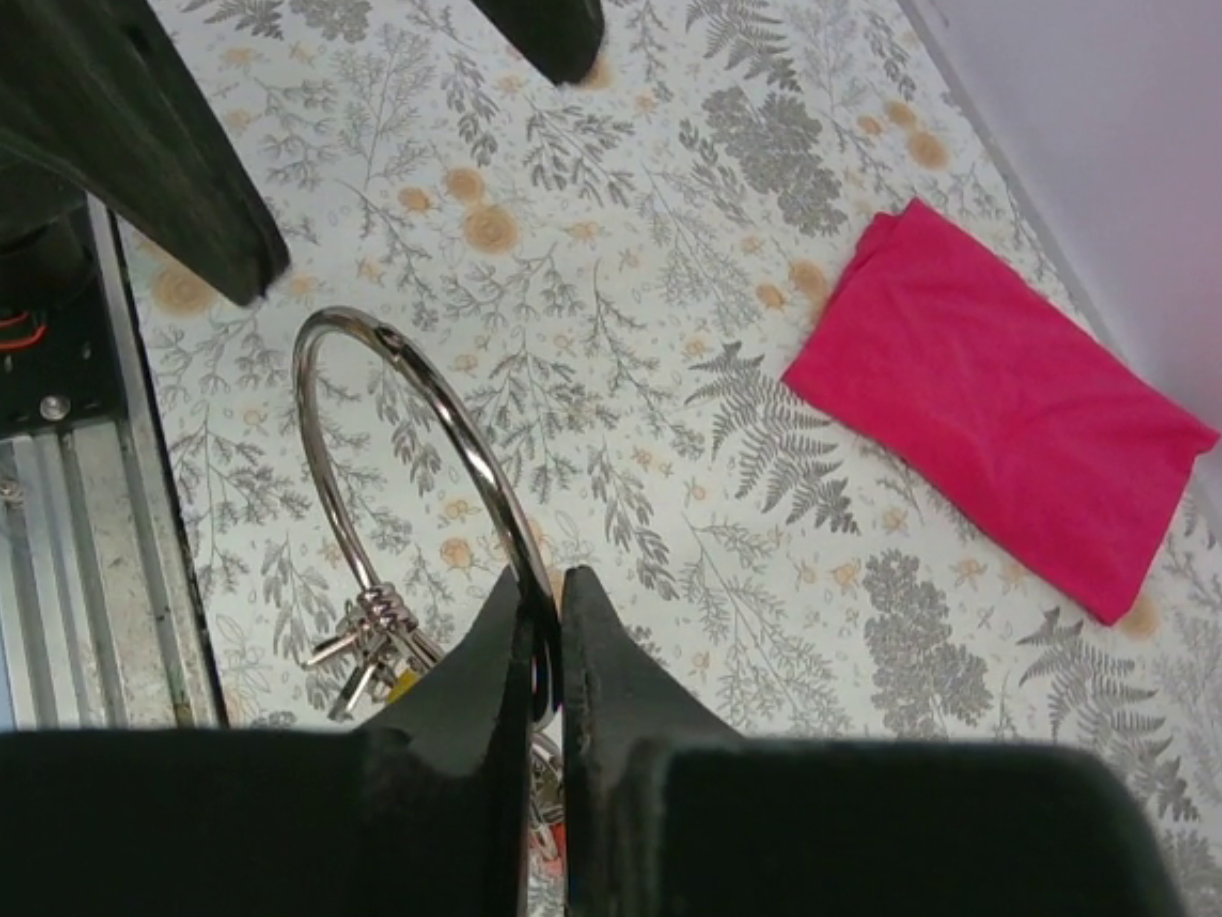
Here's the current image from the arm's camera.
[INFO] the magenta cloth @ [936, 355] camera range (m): 0.60
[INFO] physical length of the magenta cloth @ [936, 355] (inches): 12
